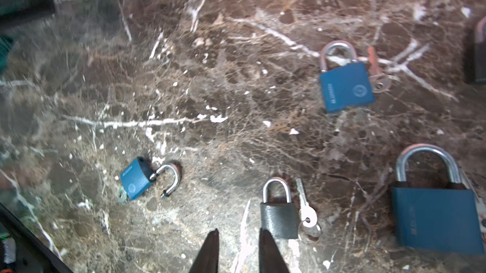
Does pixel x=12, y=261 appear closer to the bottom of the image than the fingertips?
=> Yes.
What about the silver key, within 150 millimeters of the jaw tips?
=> Yes.
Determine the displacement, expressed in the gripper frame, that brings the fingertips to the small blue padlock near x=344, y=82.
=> Travel 96 millimeters to the right, 52 millimeters up and 101 millimeters forward.
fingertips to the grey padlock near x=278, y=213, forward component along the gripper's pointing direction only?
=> 57 millimeters along the approach axis.
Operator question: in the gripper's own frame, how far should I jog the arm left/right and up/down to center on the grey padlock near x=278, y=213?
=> In the gripper's frame, pointing the fingers straight at the grey padlock near x=278, y=213 calls for a shift of 39 millimeters to the right and 48 millimeters down.
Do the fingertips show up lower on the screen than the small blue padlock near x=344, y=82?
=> Yes.
